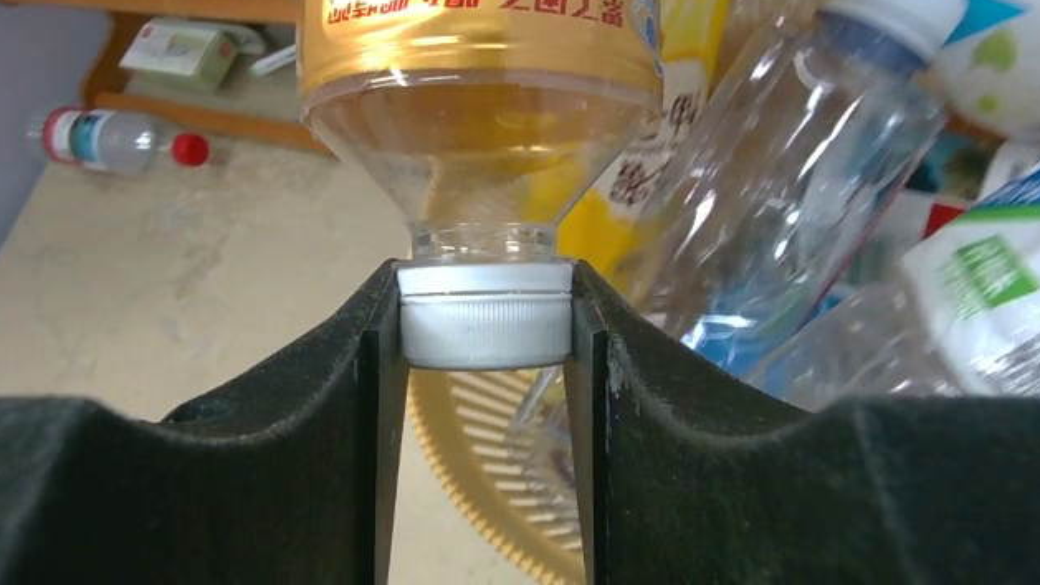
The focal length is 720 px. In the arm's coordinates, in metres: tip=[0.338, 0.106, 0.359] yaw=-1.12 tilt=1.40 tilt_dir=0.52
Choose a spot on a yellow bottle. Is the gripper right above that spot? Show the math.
Yellow bottle: pixel (478, 68)
Where the gripper would land: (487, 273)
Offset right in the image ~ 0.022 m
Offset up in the image ~ 0.007 m
Image right, in the arm's axes = (cos(yaw), sin(yaw)) = (cos(-1.12), sin(-1.12)) = (0.436, -0.900)
Image up, in the arm's axes = (-sin(yaw), cos(yaw)) = (0.900, 0.436)
Move = offset right * image right + offset up * image up = 0.022 * (0.436, -0.900) + 0.007 * (0.900, 0.436) = (0.016, -0.017) m
Goal = tip + move = (0.338, 0.106) + (0.016, -0.017) = (0.354, 0.089) m
Length of the move = sqrt(0.016**2 + (-0.017)**2) = 0.023 m
Lined up (within 0.02 m)? 0.023 >= 0.02, so no
